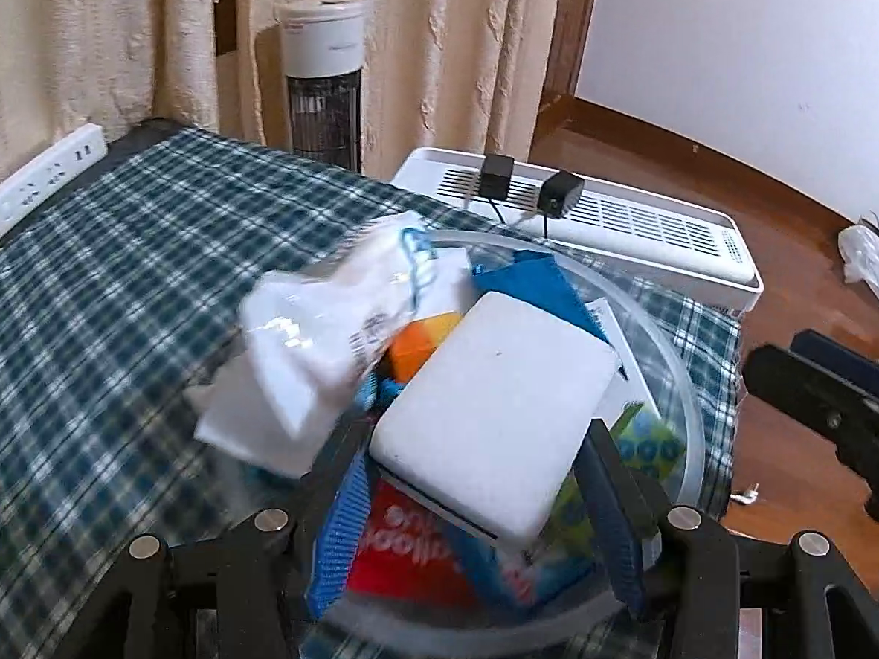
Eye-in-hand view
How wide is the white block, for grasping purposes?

4.3 cm

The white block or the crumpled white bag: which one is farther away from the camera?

the crumpled white bag

